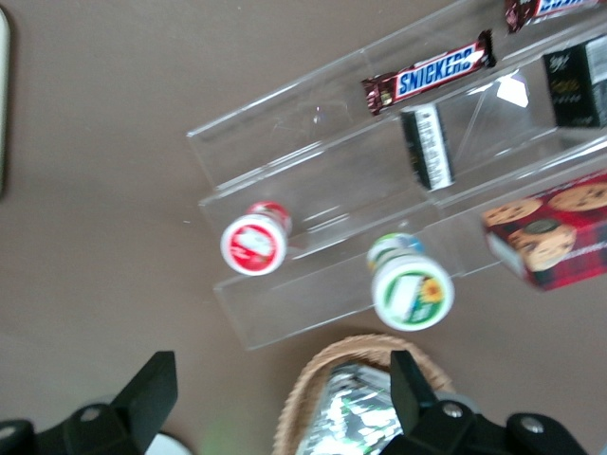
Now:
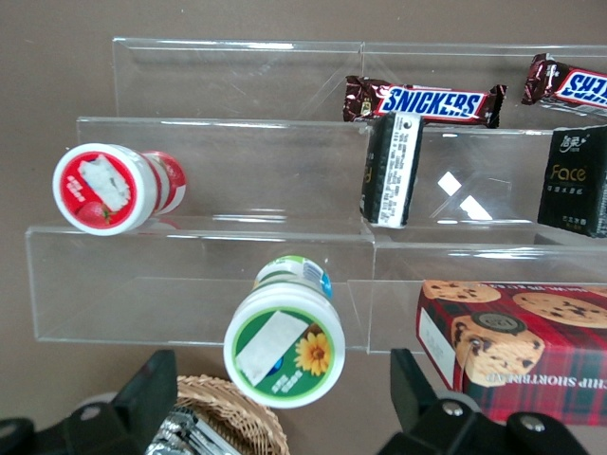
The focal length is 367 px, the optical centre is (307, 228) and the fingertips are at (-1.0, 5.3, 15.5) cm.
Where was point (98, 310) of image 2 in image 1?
[277, 318]
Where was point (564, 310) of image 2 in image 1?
[587, 198]
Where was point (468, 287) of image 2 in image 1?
[515, 206]
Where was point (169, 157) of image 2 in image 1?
[269, 203]
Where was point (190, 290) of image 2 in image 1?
[329, 284]
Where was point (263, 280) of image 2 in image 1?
[377, 260]
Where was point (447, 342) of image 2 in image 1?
[510, 252]
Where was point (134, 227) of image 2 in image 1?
[282, 260]
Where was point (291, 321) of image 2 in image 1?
[410, 278]
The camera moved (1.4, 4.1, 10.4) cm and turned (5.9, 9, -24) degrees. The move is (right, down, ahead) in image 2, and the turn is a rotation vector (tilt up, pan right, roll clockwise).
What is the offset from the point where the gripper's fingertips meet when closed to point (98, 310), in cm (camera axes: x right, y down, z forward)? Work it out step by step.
Match in image 1: (277, 318)
Lens distortion: small
Corrected for the turn = (277, 318) rotated by (-5.9, -9, 24) degrees = (173, 328)
Shift in x = 173 − 98 = 75 px
Pixels from centre = 173 − 307 = -134 px
Depth = (focal length × move right − pixels from centre × move ahead) / shift = (367 × 1.4 − (-134) × 10.4) / 75 = (513.8 − (-1393.6)) / 75 = 1907.4 / 75 = 25.4 cm
Right of the camera ≈ -14.7 cm
Down from the camera ≈ 5.8 cm
Offset = (right, down, depth) − fingertips = (-14.7, 5.8, 25.4) − (-1.0, 5.3, 15.5) = (-13.7, 0.5, 9.9) cm
Between the fingers? no
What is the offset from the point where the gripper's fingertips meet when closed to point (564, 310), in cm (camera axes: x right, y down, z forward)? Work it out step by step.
Match in image 1: (587, 198)
Lens distortion: small
Corrected for the turn = (587, 198) rotated by (-5.9, -9, 24) degrees = (491, 331)
Shift in x = 491 − 564 = -73 px
Pixels from centre = 491 − 307 = 184 px
Depth = (focal length × move right − pixels from centre × move ahead) / shift = (367 × 1.4 − 184 × 10.4) / (-73) = (513.8 − 1913.6) / (-73) = -1399.8 / (-73) = 19.2 cm
Right of the camera ≈ 13.6 cm
Down from the camera ≈ 4.4 cm
Offset = (right, down, depth) − fingertips = (13.6, 4.4, 19.2) − (-1.0, 5.3, 15.5) = (14.6, -0.9, 3.7) cm
Between the fingers? no
